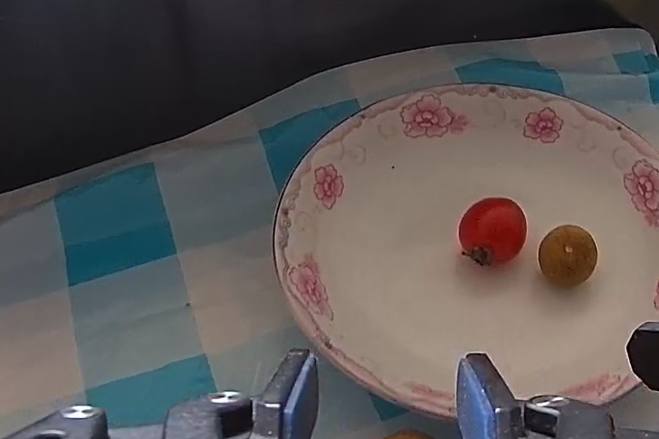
> After exchanging the two side halves of this picture, would the right half contain the red tomato located at 495,224?
no
> After spinning the image half a turn, is the brownish-green fruit located at 565,253 on the right-hand side?
no
